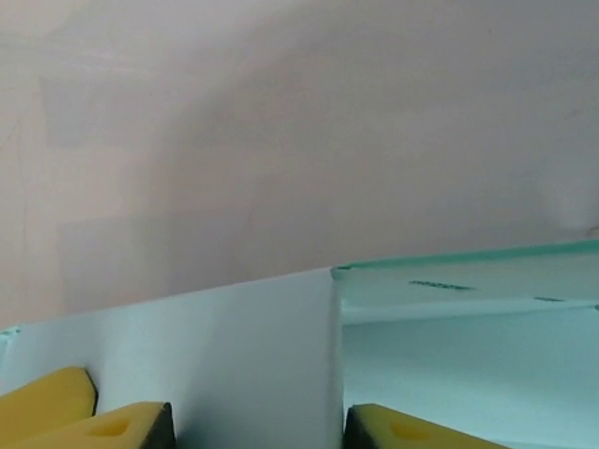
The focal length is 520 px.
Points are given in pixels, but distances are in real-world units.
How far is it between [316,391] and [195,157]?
20.2 centimetres

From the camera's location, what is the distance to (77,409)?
113mm

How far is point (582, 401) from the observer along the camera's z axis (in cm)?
14.8

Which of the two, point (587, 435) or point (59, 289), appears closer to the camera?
point (587, 435)

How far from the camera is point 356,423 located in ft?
0.28

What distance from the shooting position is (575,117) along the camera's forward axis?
14.3cm

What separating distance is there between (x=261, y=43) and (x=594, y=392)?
0.17 metres

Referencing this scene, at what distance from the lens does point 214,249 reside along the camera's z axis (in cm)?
25.4

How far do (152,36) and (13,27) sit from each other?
0.22m

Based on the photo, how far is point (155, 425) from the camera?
0.08 metres

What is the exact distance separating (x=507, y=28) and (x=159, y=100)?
0.596 ft

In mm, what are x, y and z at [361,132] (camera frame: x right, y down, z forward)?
(22, -33, 189)

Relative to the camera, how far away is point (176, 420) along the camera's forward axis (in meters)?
0.09

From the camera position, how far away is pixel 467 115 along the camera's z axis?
163mm

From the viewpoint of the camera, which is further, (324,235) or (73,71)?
(73,71)

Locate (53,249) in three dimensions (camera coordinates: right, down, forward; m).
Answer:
(-0.195, 0.020, 0.400)

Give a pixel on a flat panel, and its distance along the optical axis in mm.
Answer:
(256,373), 80 mm

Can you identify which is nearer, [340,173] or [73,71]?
[340,173]
